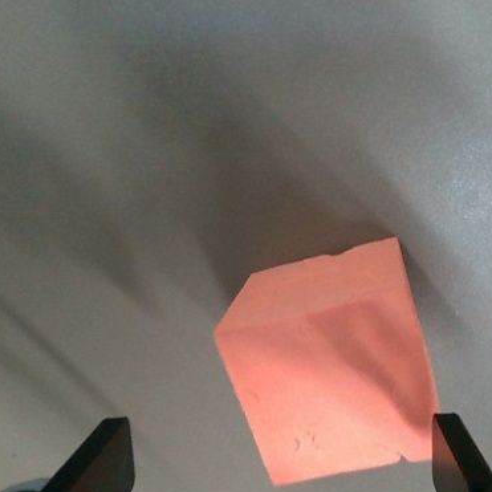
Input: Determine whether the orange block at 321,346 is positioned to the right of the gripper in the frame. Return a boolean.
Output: True
